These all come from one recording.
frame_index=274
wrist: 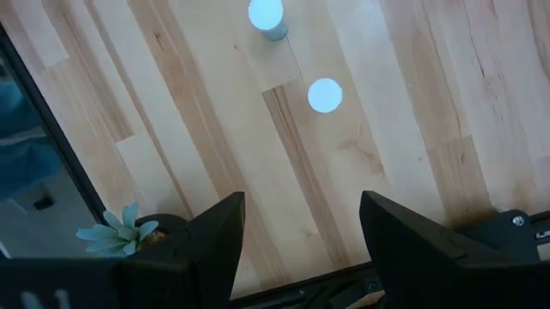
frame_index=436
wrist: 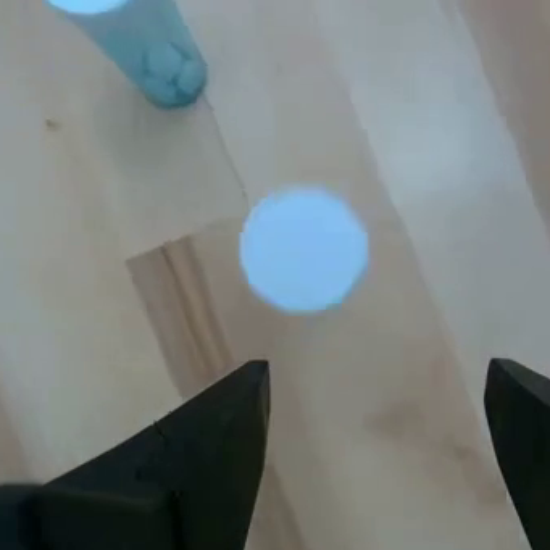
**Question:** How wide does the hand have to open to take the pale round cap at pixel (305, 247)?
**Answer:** 1 in.

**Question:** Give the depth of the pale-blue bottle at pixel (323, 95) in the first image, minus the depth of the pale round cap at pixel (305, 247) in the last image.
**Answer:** 4 in.

